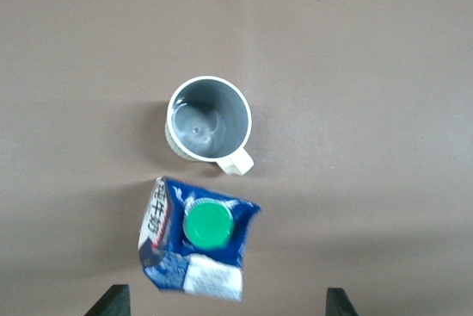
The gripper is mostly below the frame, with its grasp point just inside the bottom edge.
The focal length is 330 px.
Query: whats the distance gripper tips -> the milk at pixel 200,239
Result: 5.2 centimetres
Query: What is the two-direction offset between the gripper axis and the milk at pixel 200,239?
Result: left: 2.0 centimetres; up: 2.1 centimetres
